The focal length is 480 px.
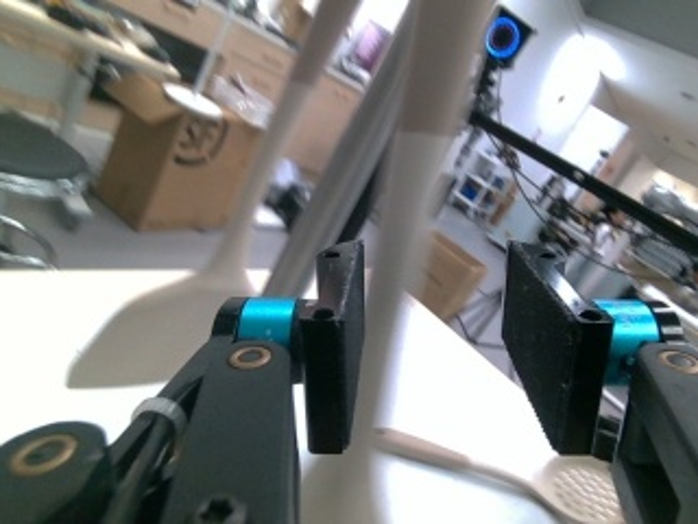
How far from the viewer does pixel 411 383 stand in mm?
604

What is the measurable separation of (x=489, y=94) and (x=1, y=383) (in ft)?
4.38

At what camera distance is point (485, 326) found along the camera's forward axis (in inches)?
108.43

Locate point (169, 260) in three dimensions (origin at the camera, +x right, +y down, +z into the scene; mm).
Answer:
(-665, -4, 1830)

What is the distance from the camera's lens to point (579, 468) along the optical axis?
1.805 ft

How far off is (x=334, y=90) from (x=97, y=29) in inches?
81.85

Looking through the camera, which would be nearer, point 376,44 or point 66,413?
point 66,413

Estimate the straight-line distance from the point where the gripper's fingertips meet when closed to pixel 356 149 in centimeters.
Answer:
9.7

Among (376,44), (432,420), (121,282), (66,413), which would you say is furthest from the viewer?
(376,44)

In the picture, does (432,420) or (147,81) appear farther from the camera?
(147,81)

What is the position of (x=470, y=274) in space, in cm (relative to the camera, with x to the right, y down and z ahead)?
(62.3, 6.1, 238.2)

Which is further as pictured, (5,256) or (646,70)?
(646,70)

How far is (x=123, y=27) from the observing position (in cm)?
158.2

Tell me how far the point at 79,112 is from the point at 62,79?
0.12m

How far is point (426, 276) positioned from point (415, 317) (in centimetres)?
172.8

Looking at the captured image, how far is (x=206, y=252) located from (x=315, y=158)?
168.6 cm

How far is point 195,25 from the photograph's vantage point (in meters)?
2.48

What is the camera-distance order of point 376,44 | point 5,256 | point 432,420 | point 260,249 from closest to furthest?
1. point 432,420
2. point 5,256
3. point 260,249
4. point 376,44

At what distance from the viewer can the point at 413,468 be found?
1.509 feet

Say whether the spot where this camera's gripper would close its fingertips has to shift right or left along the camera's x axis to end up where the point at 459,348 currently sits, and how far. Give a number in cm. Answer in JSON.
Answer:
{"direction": "right", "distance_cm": 16.6}

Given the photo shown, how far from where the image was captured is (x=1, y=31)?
1.66 metres

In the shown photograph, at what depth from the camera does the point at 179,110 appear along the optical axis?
1686 mm

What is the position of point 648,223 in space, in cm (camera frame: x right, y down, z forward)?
(72.1, -9.2, 107.3)

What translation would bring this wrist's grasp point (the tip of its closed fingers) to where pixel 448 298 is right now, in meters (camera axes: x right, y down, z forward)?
(0.502, 0.180, 2.327)

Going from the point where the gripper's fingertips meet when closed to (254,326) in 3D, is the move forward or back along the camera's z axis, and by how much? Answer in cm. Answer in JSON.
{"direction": "back", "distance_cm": 2.9}

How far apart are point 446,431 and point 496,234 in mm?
5123

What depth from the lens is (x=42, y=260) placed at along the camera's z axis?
139.1 cm
